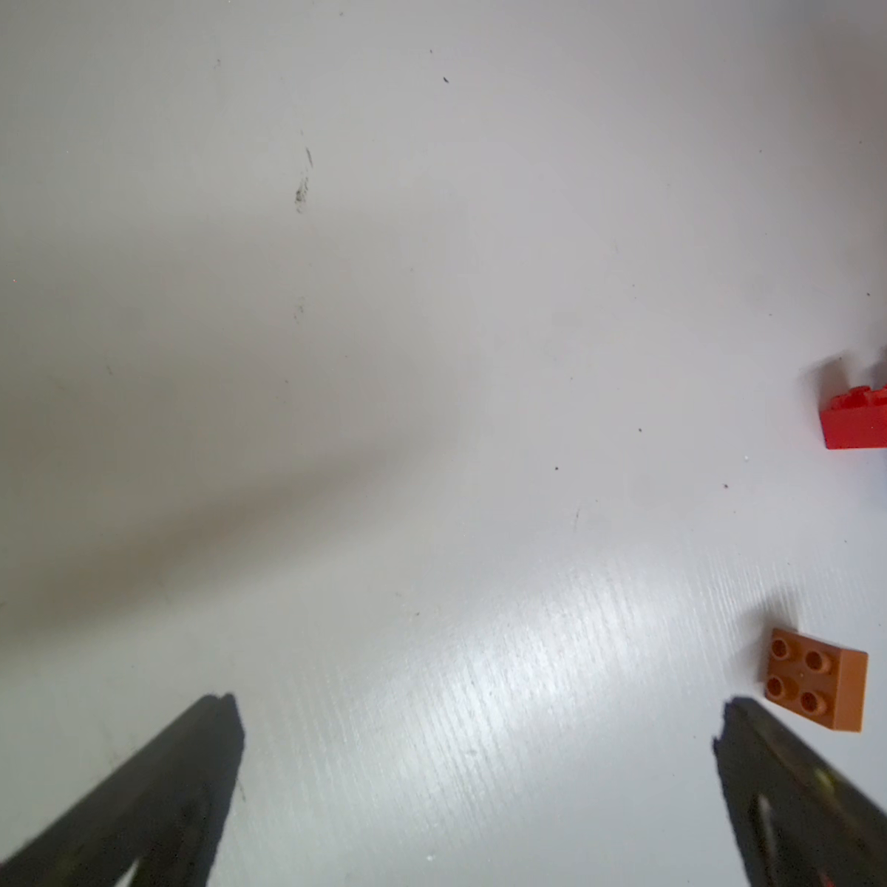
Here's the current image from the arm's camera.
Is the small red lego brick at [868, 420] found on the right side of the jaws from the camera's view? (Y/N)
Y
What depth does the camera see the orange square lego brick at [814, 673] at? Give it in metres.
0.222
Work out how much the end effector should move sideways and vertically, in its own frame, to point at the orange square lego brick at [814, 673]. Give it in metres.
0.150 right; 0.099 down
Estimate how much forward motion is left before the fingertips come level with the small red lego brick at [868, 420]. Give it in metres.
0.154
